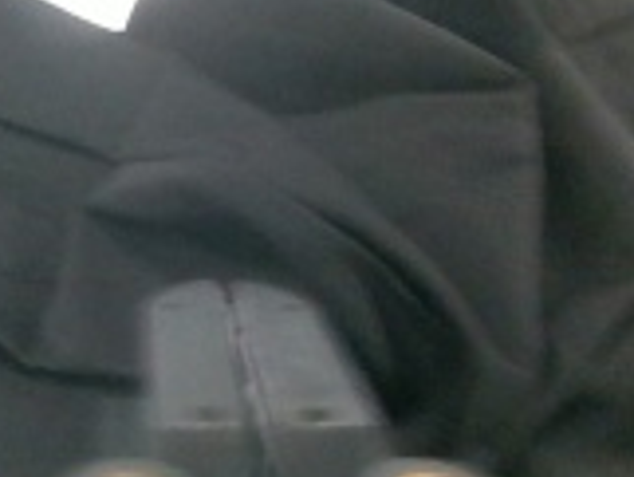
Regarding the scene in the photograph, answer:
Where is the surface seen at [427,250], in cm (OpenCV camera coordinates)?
(1.7, 0.2, 14.7)

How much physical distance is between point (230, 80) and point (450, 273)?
64mm

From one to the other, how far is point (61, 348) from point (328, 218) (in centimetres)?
5.1

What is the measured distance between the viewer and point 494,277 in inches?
5.67

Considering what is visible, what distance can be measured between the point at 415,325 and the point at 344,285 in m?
0.01

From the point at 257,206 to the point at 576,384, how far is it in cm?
5.9

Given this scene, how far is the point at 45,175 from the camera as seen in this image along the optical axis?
0.528ft

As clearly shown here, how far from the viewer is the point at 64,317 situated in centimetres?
14.0

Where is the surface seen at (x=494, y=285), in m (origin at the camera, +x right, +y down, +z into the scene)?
(0.027, 0.008, 0.143)

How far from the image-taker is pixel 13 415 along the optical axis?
128mm

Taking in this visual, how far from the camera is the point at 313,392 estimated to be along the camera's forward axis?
8.3 centimetres

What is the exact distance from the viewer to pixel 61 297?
0.14 meters

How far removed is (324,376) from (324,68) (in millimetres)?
104

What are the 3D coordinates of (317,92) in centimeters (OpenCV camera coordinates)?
(-0.1, -2.9, 17.7)

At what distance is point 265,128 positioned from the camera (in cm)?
17.0

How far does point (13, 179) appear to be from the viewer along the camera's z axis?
6.27 inches

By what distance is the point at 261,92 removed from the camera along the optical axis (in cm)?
17.6
